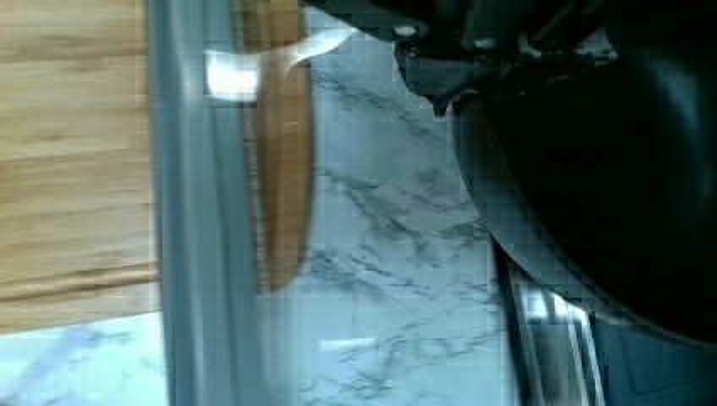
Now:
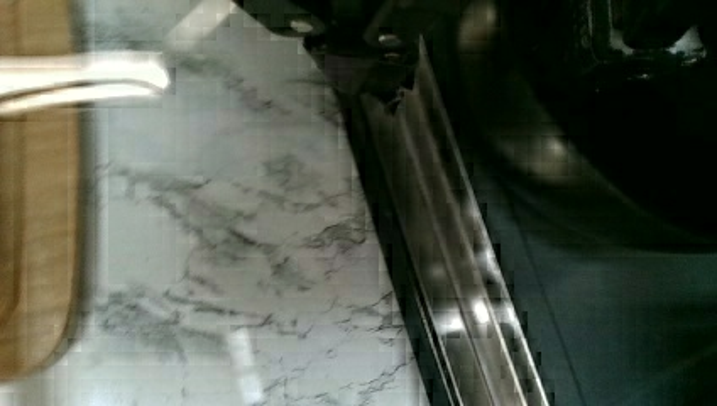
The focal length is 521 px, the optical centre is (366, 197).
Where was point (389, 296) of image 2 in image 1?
[496, 282]
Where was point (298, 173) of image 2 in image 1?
[441, 183]
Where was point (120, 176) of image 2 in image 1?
[327, 176]
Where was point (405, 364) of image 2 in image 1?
[501, 331]
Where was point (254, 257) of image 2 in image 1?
[405, 240]
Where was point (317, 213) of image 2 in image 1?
[450, 214]
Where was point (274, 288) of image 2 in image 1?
[416, 262]
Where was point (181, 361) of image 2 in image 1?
[354, 299]
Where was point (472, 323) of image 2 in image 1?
[553, 309]
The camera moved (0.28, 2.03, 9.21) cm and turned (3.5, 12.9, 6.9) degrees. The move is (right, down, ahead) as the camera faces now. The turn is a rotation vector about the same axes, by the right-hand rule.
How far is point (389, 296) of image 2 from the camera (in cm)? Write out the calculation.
Same point in image 1: (496, 282)
Lens distortion: small
With the camera's turn undone = (496, 282) rotated by (-3.5, -12.9, -6.9) degrees = (388, 303)
Disparity in y = 303 - 296 = 7 px, too small to triangulate
Depth: about 22.2 cm
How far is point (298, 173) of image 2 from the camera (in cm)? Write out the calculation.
Same point in image 1: (441, 183)
Lens distortion: small
With the camera's turn undone = (441, 183) rotated by (-3.5, -12.9, -6.9) degrees = (323, 213)
Disparity in y = 213 - 173 = 40 px
Pixels from centre = 213 - 197 = 16 px
Depth = (focal length * move down - pixels from centre * move ahead) / disparity = (521 * 2.03 - 16 * 9.21) / 40 = (1057.63 - 147.36) / 40 = 910.27 / 40 = 22.8 cm
